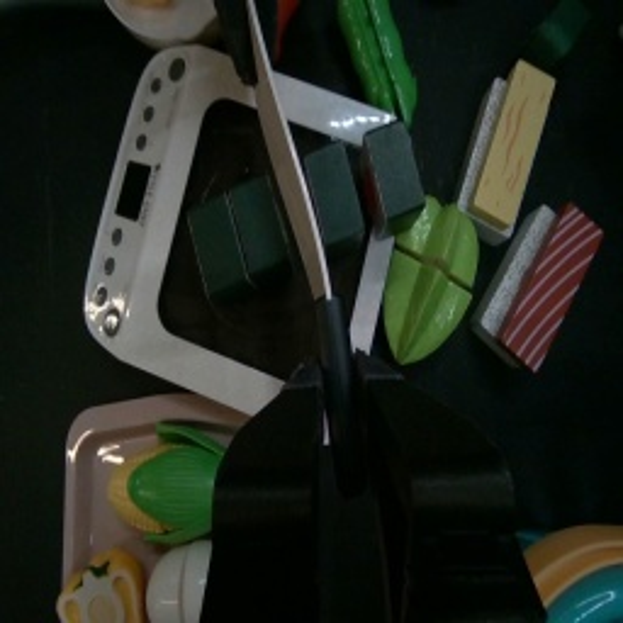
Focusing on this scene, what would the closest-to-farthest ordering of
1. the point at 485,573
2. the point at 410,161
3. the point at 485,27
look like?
the point at 485,573
the point at 410,161
the point at 485,27

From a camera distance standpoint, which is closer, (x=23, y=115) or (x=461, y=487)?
(x=461, y=487)

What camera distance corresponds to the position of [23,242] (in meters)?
0.27

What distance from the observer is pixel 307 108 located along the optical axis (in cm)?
24.1

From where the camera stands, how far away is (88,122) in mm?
278

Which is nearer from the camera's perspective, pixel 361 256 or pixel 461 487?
pixel 461 487

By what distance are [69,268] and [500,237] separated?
0.30 m

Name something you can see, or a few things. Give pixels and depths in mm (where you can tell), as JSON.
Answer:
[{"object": "striped block", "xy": [556, 268], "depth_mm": 240}, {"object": "tan block", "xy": [507, 135], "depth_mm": 248}, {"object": "thin blade", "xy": [281, 171]}, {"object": "green slice", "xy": [434, 273], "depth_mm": 233}]

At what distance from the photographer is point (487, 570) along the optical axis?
6.8 cm

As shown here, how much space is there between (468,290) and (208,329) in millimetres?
165

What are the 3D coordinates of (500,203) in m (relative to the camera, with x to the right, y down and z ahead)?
(0.121, -0.052, 0.242)

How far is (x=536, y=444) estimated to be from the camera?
0.26 m

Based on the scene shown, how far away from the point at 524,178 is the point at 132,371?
0.913 feet

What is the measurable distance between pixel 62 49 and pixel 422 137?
272 millimetres

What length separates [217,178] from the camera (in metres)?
0.24

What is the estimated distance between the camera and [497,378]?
0.26m

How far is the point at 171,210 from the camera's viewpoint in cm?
23.6

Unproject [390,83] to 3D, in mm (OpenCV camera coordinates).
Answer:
(53, -114, 252)
